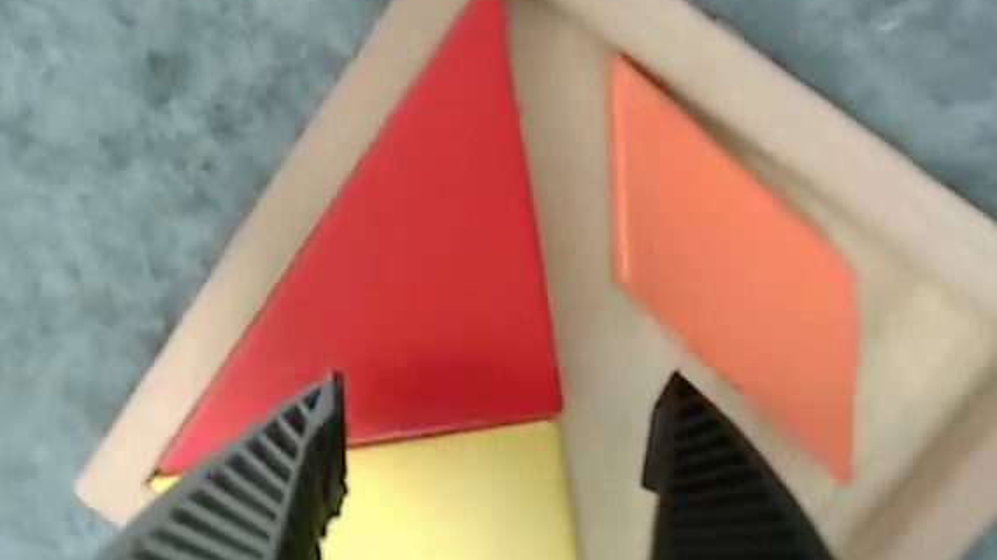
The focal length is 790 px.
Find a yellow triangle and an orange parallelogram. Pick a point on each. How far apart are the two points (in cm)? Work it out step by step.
Yellow triangle: at (462, 548), depth ≈ 12.9 cm
Orange parallelogram: at (734, 274), depth ≈ 11.9 cm
Difference across the image ≈ 6.0 cm
Depth difference = 12.9 - 11.9 = 1.0 cm
Distance = sqrt(difference across the image^2 + depth difference^2) = sqrt(6.0^2 + 1.0^2) = 6.1 cm
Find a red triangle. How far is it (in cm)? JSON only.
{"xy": [402, 265], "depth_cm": 12.3}
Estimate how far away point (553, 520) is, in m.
0.127
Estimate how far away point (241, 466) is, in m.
0.101
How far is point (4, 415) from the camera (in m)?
0.144
